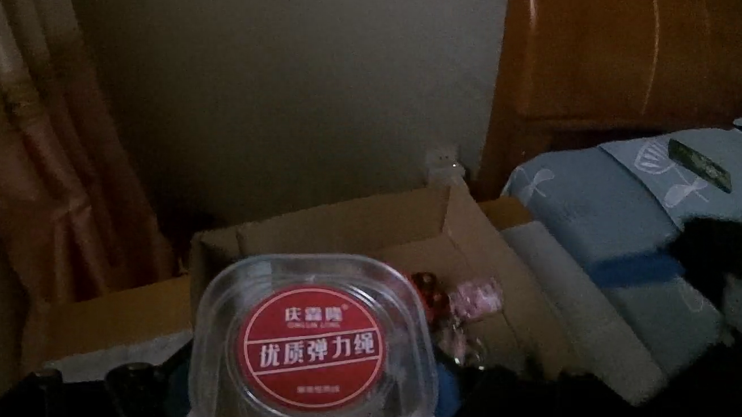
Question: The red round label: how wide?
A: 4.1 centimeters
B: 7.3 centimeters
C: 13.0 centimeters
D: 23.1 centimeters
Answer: A

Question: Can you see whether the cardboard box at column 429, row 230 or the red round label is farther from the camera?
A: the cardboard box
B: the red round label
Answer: A

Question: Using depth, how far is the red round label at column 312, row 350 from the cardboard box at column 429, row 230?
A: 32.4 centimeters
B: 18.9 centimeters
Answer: A

